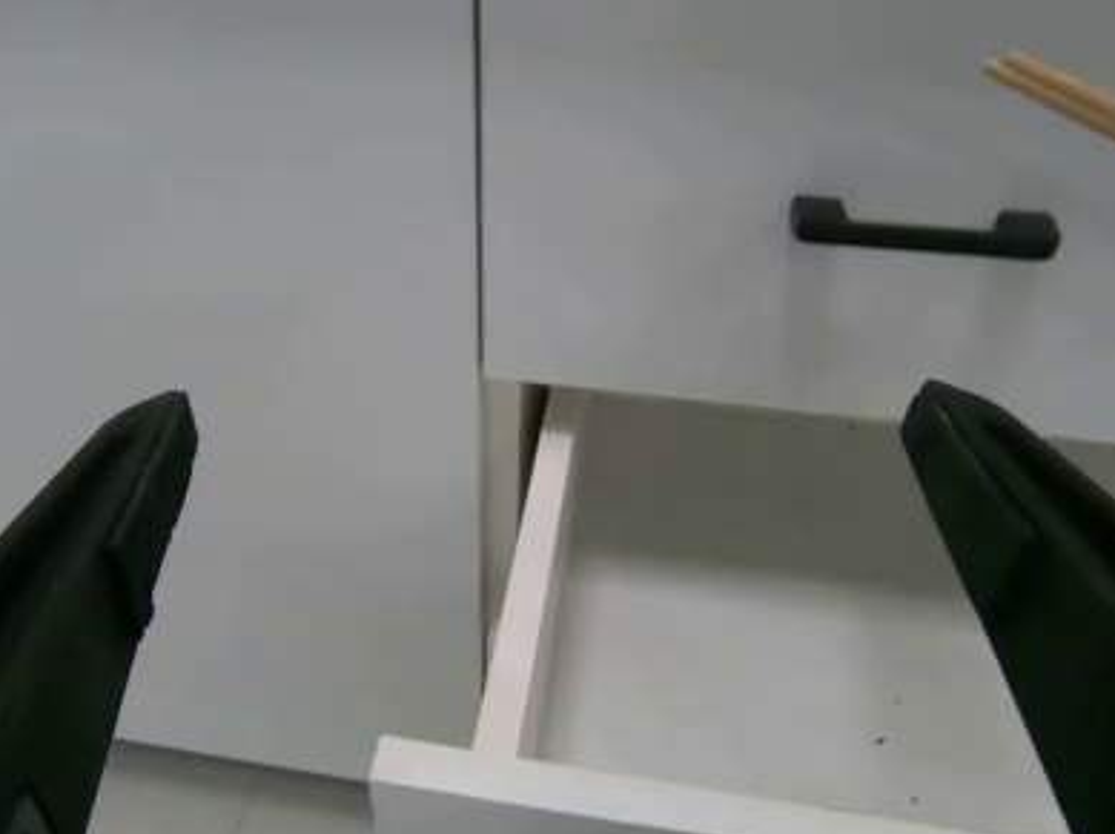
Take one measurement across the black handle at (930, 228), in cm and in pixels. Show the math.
Real size ~ 10.2 cm
Edge pixels: (789, 219), (1057, 237)
Size in pixels = sqrt((1057 - 789)**2 + (237 - 219)**2) = 269 px
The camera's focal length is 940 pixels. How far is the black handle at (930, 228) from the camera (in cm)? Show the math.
Distance from the camera = focal length * real size / size in pixels = 940 * 10.2 / 269 = 35.6 cm
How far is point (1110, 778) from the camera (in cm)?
9.0
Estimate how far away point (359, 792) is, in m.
0.802
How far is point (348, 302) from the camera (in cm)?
45.2
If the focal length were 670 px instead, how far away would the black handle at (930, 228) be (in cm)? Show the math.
Distance from the camera = focal length * real size / size in pixels = 670 * 10.2 / 269 = 25.4 cm
